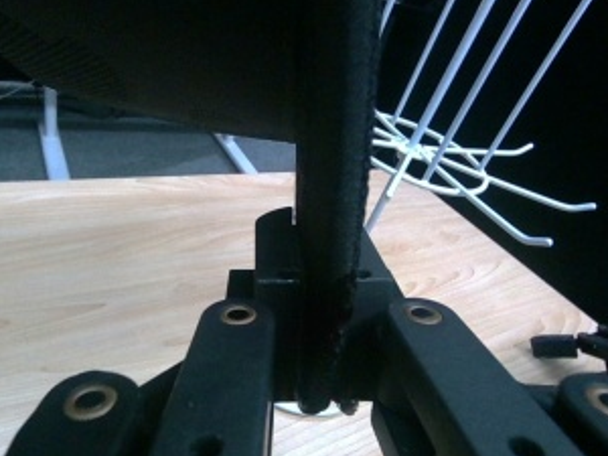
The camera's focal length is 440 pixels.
### Tell me the distance between the camera and pixel (5, 371).
11.2 in

### Tell me the distance between the camera and pixel (296, 412).
13.2 in

### Tell me the distance between the camera and pixel (27, 278).
13.9 in

### Tell me the distance between the camera and pixel (422, 256).
23.4 in

### Tell me the distance between the camera and pixel (540, 266).
47.8 in

### Tell me the distance between the camera and pixel (177, 185).
21.3 in

